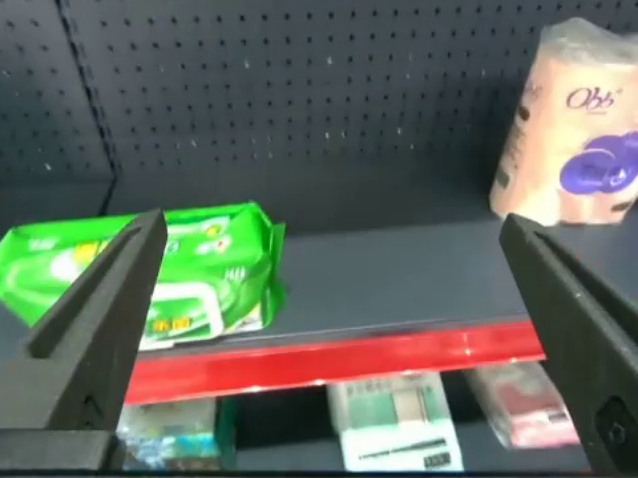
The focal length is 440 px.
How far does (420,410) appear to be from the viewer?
2.511 ft

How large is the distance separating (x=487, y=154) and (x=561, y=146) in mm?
178

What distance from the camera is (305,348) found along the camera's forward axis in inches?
14.47

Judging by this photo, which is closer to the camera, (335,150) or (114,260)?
(114,260)

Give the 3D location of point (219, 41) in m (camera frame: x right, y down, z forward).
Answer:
(-0.111, -0.219, 0.482)

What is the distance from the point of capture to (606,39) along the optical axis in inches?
15.20

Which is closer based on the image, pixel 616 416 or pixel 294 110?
pixel 616 416

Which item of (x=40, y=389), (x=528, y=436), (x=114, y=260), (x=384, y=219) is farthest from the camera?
(x=528, y=436)

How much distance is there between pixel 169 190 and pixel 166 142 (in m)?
0.065

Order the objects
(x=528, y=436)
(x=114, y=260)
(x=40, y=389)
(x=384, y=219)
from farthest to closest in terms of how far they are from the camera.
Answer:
(x=528, y=436), (x=384, y=219), (x=114, y=260), (x=40, y=389)

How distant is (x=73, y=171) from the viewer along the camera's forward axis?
1.835ft

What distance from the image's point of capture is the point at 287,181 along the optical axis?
533 mm

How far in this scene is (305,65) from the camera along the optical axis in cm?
50.5

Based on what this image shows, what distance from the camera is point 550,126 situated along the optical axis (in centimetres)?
41.0

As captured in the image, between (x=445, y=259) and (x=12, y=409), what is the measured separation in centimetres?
38.9

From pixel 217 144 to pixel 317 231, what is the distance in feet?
0.646

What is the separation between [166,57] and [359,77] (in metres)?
0.222

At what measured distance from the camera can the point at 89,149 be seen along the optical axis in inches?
21.41

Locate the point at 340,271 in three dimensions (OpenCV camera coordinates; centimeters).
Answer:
(2.0, 3.1, 41.1)

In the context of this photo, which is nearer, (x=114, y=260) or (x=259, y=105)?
(x=114, y=260)

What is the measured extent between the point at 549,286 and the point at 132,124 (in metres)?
0.531

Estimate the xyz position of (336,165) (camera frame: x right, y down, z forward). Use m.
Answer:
(0.022, -0.094, 0.561)

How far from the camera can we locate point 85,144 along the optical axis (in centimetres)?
53.8
